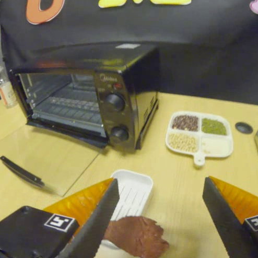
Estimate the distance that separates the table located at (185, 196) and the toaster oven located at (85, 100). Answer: I'd say 37.6 cm.
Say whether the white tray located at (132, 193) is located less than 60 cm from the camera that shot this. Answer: Yep
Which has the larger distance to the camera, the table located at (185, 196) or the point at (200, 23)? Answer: That would be the point at (200, 23).
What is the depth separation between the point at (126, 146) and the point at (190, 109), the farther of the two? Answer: 12.8 cm farther.
